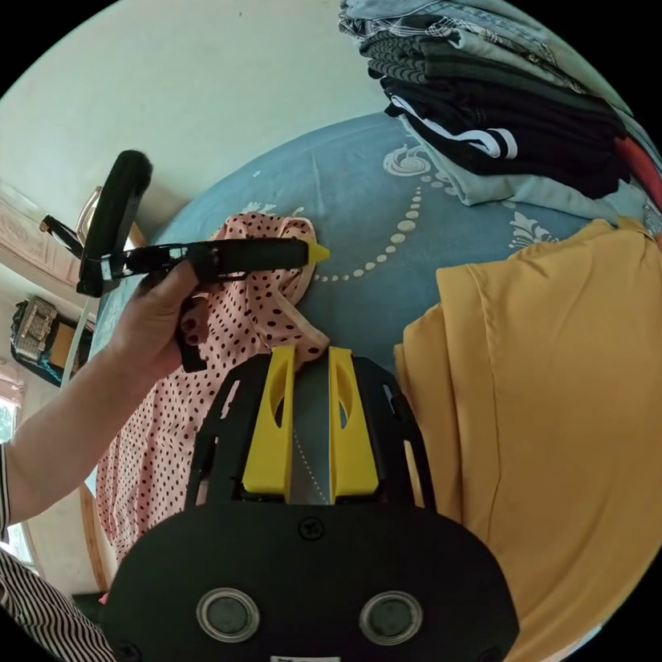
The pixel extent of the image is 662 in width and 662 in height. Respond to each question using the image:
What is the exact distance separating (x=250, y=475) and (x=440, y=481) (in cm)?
13.9

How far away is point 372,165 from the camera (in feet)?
1.168

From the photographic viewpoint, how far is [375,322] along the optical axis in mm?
230

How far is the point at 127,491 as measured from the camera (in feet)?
0.858

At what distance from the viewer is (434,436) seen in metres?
0.140

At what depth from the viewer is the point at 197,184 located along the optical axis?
2.222ft

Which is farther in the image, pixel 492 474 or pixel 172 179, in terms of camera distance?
pixel 172 179

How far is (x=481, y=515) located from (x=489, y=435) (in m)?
0.060

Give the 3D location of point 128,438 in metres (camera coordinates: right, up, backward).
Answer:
(-0.439, -0.221, -0.331)

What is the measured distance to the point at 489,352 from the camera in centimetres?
14.4

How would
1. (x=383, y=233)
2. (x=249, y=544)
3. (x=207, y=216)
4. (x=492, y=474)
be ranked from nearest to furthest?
(x=249, y=544)
(x=492, y=474)
(x=383, y=233)
(x=207, y=216)

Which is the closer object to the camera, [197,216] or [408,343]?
[408,343]

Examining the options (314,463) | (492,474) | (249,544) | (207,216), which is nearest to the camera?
(249,544)

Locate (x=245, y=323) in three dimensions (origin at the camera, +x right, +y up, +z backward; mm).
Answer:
(-110, 11, -278)

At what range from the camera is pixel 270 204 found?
1.407 ft

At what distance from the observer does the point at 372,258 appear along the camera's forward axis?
0.879 feet

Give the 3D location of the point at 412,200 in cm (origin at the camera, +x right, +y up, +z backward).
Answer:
(11.6, 18.7, -28.6)

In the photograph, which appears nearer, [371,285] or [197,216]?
[371,285]

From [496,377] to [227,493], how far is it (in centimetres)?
17.6

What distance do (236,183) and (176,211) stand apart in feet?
1.420

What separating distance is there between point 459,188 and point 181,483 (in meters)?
0.571

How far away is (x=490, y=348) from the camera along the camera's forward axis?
0.472ft

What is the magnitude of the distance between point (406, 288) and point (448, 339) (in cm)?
9.3
